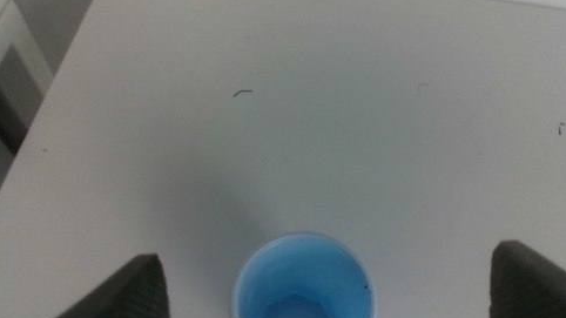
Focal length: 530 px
Q: how much behind the point at (537, 273) is the point at (563, 231)
Answer in mm. Format: JSON
A: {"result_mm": 278}
Q: How far is the point at (160, 300) from me, looking through this camera in mm? Format: JSON
A: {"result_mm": 114}
Q: Between the point at (507, 303) and the point at (44, 297), which is nearer the lens? Format: JSON
A: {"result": "point at (507, 303)"}
